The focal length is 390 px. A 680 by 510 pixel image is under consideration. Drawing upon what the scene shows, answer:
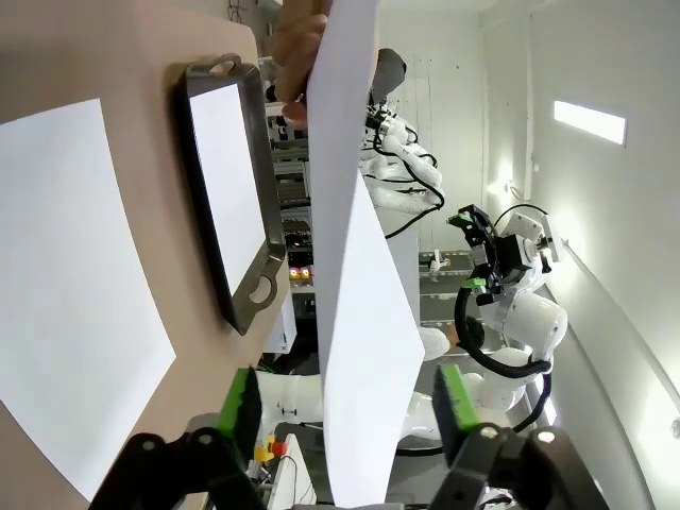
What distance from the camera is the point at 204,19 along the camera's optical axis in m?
0.468

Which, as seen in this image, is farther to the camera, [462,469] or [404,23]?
[404,23]

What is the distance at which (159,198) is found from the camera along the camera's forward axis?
39.5 centimetres

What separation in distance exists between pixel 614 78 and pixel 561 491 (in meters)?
2.971

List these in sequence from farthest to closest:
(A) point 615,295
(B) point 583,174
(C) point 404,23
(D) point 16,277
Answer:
1. (C) point 404,23
2. (B) point 583,174
3. (A) point 615,295
4. (D) point 16,277

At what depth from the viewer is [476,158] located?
15.463 ft

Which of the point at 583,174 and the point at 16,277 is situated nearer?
the point at 16,277

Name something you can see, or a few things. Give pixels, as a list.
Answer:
- sheet (361, 318)

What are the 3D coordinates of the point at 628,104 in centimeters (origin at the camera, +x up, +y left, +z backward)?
(102.4, -192.5, -188.3)

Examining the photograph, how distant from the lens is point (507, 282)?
60.7 centimetres

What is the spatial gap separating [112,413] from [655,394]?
2709 millimetres

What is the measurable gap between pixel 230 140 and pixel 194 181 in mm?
155

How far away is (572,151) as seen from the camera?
275.0 cm

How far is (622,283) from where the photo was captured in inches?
85.91

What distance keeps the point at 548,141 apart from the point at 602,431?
2586 mm

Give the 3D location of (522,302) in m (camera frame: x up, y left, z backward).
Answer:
(-0.080, -0.338, -0.651)

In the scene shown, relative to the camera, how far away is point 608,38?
1.904 metres

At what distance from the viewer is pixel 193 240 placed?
474 millimetres
